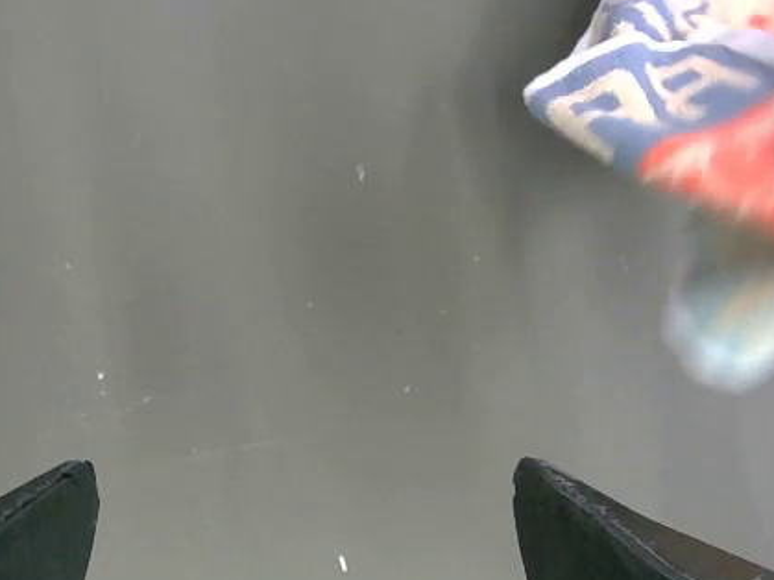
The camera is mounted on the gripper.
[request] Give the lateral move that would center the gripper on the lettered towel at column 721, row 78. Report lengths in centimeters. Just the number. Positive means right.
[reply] 17.2
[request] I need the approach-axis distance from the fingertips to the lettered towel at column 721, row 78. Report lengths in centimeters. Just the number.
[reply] 20.7
